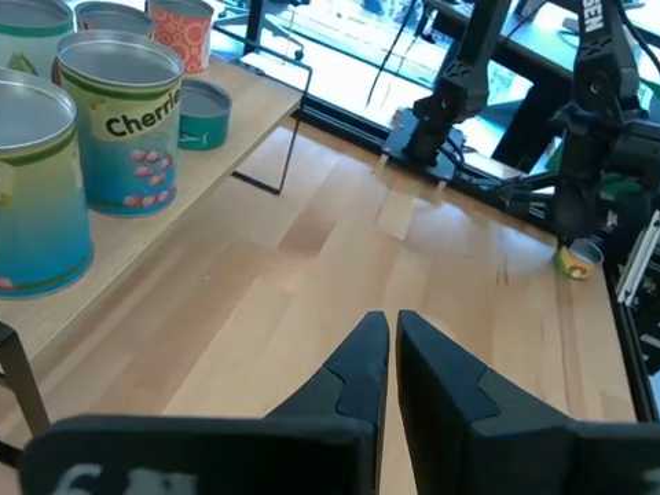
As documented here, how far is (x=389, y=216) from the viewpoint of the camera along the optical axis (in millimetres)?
651

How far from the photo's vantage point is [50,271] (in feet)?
0.795

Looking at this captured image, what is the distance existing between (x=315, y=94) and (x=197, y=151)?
0.485m

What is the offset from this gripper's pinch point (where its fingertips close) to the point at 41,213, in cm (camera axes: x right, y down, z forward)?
(-15.2, -3.6, 10.8)

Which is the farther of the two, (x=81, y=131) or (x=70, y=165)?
(x=81, y=131)

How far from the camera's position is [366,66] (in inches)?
114.37

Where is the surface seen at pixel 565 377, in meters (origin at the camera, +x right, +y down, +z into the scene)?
(0.283, 0.156, 0.519)

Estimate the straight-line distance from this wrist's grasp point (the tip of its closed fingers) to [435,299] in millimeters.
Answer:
460

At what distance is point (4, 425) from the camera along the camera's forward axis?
331mm

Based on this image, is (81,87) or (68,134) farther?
(81,87)

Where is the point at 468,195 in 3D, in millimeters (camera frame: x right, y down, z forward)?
(238, -88, 756)

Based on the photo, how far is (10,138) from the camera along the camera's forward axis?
0.639 feet

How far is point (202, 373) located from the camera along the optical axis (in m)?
0.401

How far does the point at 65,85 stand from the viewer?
0.250 meters

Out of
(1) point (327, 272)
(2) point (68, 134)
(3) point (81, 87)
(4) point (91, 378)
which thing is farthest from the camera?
(1) point (327, 272)

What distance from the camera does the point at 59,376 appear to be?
0.365 metres

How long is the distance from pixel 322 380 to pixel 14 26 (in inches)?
13.04

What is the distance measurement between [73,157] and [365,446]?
0.231 m

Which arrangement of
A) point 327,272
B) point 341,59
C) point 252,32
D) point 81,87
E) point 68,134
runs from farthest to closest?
point 341,59, point 252,32, point 327,272, point 81,87, point 68,134

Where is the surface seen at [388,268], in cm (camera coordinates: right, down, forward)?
(7.5, 2.7, 56.8)

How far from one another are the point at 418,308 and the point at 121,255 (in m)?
0.350

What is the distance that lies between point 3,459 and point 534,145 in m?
1.159

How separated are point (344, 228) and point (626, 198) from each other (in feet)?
1.250

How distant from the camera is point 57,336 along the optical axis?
238mm

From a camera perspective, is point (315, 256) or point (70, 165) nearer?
point (70, 165)

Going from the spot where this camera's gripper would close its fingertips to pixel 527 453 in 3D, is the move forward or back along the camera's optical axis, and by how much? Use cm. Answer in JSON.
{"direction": "back", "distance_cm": 6.6}

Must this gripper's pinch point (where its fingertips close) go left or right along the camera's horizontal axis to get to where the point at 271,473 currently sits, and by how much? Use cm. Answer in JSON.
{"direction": "left", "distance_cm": 1.9}
